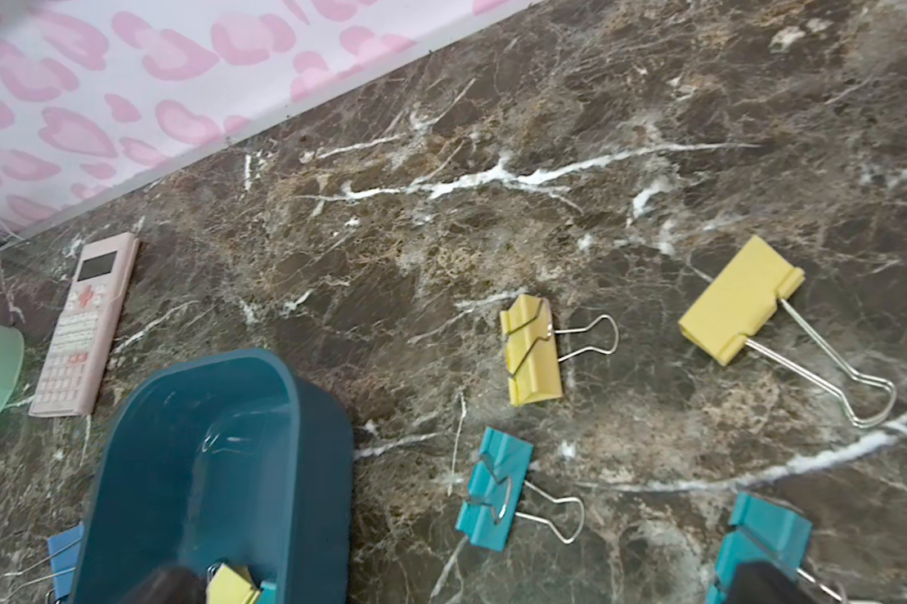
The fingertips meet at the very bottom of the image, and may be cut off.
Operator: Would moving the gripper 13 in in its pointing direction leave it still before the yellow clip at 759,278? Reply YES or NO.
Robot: NO.
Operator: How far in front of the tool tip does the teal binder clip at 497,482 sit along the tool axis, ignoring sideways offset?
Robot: The approach-axis offset between the TCP and the teal binder clip at 497,482 is 13.7 cm.
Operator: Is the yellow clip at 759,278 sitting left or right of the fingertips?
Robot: To bring the tool in line with the yellow clip at 759,278, nudge it right.
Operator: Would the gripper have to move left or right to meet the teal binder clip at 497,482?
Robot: To reach the teal binder clip at 497,482, the hand has to go right.
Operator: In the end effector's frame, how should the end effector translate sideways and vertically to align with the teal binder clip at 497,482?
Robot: To line the gripper up with the teal binder clip at 497,482 in its own frame, it should move 1.9 cm right and 11.1 cm down.
